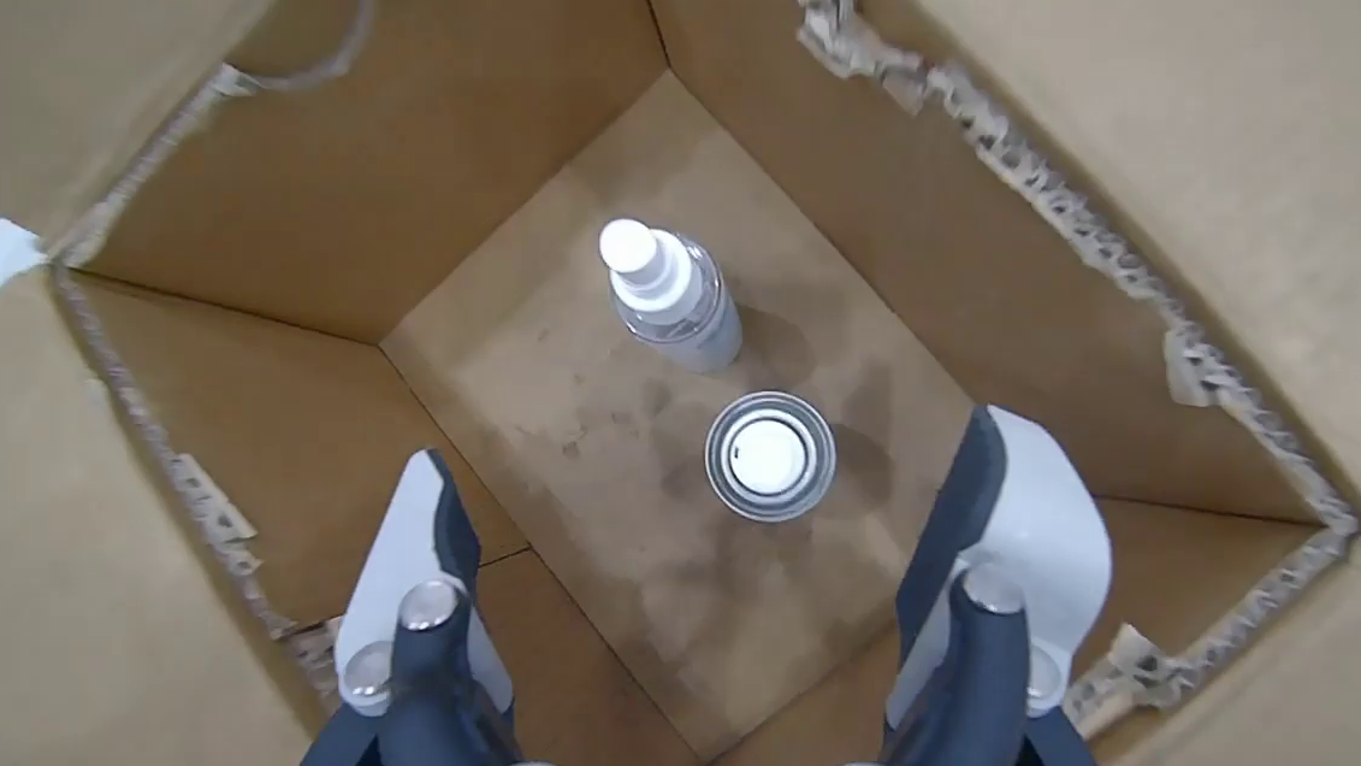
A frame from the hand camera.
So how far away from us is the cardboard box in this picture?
12.5 cm
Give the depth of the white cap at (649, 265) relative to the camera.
17.2 cm
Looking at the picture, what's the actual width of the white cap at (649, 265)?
2.5 cm
